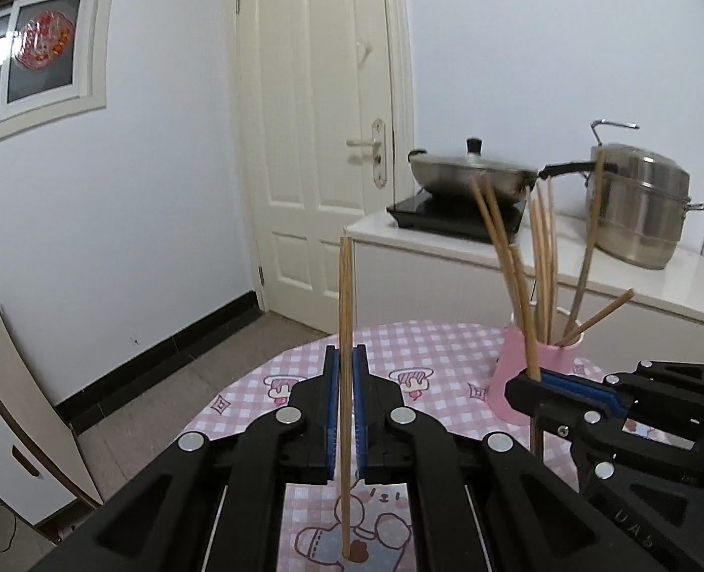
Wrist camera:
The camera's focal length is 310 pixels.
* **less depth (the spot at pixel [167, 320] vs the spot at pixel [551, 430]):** the spot at pixel [551, 430]
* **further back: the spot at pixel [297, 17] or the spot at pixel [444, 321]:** the spot at pixel [297, 17]
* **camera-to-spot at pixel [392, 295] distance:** 658 mm
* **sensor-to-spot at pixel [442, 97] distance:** 845 mm
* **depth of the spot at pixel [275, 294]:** 1745 mm
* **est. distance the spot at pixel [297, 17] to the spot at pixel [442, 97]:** 751 mm
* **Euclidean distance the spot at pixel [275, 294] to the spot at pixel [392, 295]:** 1205 mm
